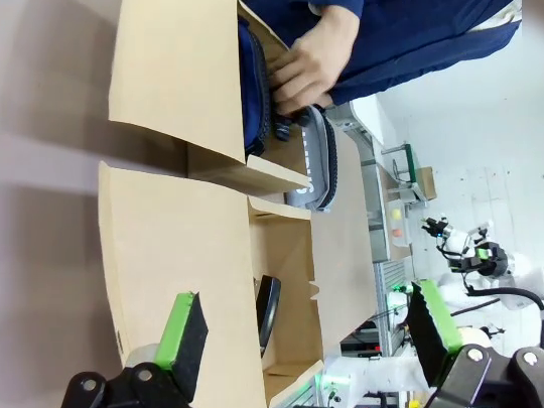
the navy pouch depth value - 487 millimeters
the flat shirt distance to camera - no flat shirt in view
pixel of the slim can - no slim can visible
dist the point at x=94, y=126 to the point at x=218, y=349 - 234 millimeters
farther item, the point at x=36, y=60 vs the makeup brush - not in frame
